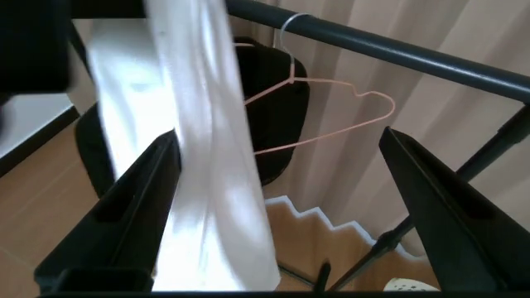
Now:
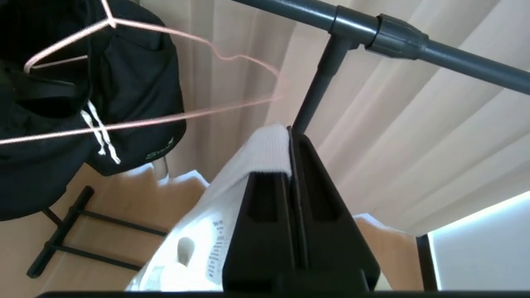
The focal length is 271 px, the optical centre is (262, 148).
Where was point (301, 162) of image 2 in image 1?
on the gripper
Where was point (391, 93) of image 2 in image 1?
out of view
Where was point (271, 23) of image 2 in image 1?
[394, 70]
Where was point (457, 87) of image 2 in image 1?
out of view
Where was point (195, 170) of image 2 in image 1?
[285, 199]
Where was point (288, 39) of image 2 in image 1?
[412, 85]
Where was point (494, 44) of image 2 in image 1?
out of view
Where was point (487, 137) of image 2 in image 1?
out of view
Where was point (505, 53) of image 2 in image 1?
out of view
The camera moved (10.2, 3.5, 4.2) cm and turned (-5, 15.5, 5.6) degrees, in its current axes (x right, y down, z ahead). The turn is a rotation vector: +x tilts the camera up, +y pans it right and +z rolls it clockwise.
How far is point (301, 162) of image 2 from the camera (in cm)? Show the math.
In image 1: it moves with the camera, so can't triangulate
Depth ≈ 10.6 cm
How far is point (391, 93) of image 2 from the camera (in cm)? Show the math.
In image 1: out of view, so can't triangulate
Depth ≈ 78.2 cm
